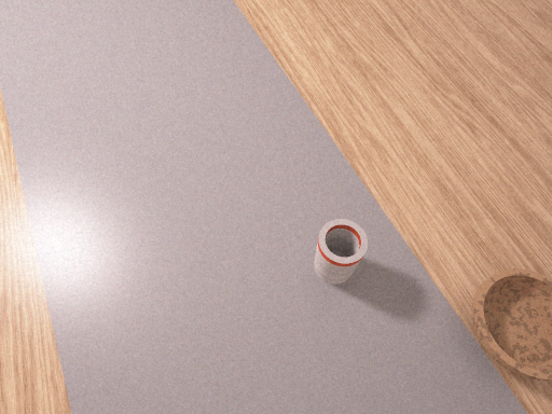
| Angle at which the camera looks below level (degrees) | 60 |
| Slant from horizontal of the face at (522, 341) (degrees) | 0 |
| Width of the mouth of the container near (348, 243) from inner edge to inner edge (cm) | 2.2 |
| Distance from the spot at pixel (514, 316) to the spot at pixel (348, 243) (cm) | 11.7 |
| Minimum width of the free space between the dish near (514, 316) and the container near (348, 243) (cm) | 7.5 |
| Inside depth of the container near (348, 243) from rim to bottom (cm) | 3.6 |
